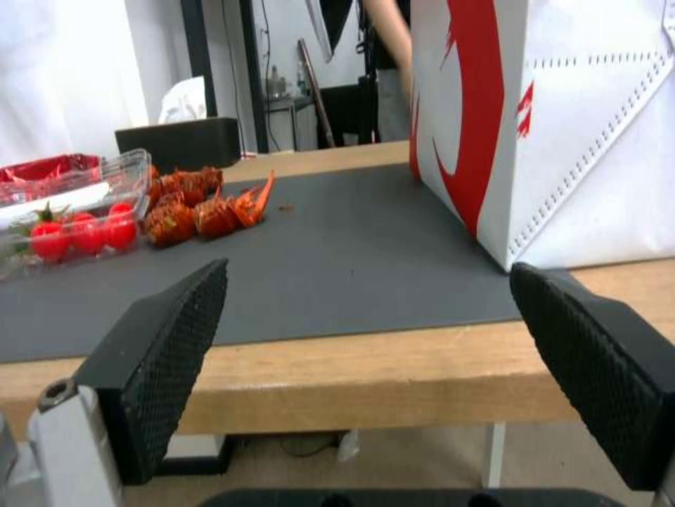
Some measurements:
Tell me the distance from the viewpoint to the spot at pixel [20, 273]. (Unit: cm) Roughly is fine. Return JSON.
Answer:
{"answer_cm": 31}
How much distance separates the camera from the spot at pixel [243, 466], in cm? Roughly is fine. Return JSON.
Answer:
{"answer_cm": 113}
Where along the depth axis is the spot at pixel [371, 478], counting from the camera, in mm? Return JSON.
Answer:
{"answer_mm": 1066}
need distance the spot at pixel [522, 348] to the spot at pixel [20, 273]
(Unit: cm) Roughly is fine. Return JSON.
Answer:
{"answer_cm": 41}
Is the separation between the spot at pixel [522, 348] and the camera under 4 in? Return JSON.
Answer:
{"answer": false}
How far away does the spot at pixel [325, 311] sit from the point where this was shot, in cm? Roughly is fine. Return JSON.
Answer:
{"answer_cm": 21}
